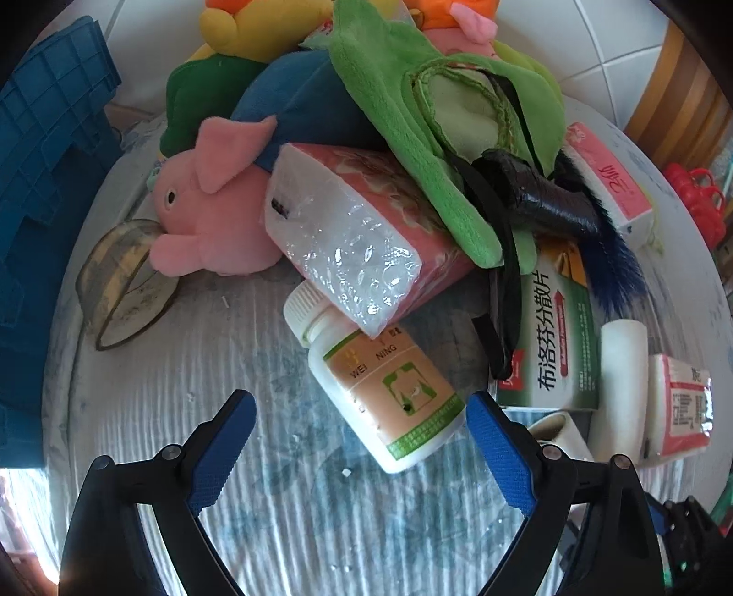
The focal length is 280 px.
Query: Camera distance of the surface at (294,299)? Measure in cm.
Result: Around 14.1 centimetres.
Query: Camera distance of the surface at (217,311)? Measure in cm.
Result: Around 18.8 centimetres.
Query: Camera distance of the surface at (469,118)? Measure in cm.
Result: Around 13.2 centimetres.
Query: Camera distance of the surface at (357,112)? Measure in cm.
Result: Around 12.1 centimetres.
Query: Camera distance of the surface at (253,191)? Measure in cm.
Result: Around 13.6 centimetres.
